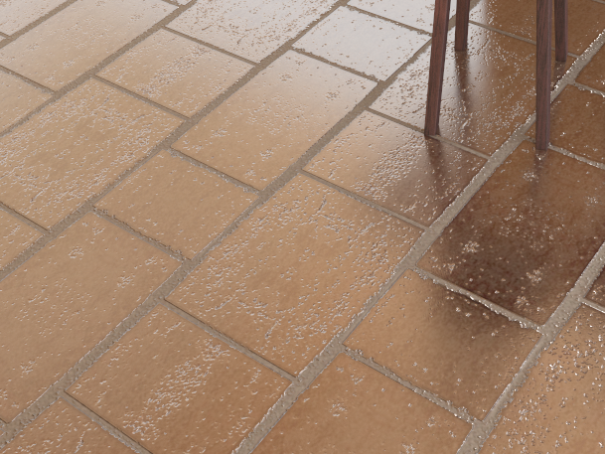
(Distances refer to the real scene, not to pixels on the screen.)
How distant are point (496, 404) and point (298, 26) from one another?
1.50 m

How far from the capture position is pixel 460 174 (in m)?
2.26

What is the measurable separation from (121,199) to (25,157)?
36 centimetres

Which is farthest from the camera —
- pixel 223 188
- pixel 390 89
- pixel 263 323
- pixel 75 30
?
pixel 75 30

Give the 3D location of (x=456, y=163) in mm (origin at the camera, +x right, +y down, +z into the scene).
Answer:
(405, -167, 2290)

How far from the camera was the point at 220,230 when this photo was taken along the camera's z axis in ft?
7.32

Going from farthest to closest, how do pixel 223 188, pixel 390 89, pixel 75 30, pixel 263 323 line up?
1. pixel 75 30
2. pixel 390 89
3. pixel 223 188
4. pixel 263 323

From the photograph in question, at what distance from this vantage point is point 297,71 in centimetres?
266

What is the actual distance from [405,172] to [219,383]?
2.48 ft

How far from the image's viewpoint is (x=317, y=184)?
90.7 inches

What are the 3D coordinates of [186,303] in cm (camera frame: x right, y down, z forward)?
(-27, 18, 208)

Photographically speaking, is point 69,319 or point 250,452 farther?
point 69,319

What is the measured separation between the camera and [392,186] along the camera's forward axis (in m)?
2.26

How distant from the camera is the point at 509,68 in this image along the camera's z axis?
2.54 meters

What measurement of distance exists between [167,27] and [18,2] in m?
0.59

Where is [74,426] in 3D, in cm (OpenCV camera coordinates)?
(-47, 42, 189)

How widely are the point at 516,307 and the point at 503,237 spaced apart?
0.21 meters

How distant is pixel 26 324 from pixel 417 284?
0.91m

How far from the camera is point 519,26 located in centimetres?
268

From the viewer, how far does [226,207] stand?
2.29m

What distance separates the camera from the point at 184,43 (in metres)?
2.83

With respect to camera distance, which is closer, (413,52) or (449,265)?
(449,265)

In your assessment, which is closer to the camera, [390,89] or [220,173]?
[220,173]
